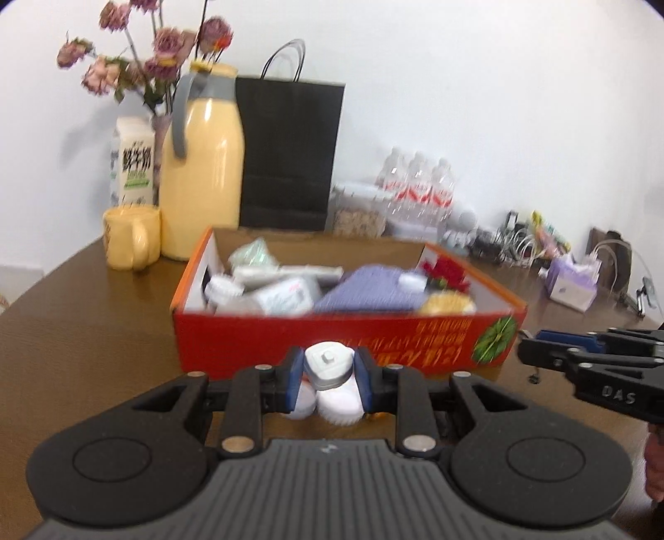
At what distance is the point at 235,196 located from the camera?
0.48 m

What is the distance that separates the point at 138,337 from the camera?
0.845 feet

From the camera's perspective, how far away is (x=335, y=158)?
2.238 feet

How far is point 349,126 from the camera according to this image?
655 mm

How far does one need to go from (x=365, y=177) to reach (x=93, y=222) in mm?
707

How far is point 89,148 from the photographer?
1.795ft

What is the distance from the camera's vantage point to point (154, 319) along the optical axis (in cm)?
29.2

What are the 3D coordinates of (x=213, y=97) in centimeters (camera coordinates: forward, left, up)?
(38.9, 17.7, 27.2)

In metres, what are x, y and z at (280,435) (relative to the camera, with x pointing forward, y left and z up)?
(0.191, 0.034, -0.108)

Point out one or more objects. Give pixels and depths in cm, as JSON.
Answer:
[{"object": "yellow thermos", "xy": [203, 182], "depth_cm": 41.8}, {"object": "milk carton", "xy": [133, 165], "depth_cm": 44.8}, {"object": "yellow mug", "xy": [130, 239], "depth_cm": 37.0}, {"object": "purple tissue pack", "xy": [572, 283], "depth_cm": 49.8}, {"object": "black paper bag", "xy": [290, 153], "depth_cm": 55.8}, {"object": "purple cloth", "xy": [369, 293], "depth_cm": 29.8}]

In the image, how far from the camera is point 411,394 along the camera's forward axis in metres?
0.08

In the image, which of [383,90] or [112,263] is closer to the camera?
[112,263]

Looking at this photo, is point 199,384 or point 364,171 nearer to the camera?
point 199,384

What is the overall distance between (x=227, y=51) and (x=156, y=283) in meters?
0.55

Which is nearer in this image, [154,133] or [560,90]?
[154,133]

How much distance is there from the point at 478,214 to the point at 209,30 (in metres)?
0.79

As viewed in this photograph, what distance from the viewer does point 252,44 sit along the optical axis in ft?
1.77

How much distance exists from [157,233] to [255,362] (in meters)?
0.32
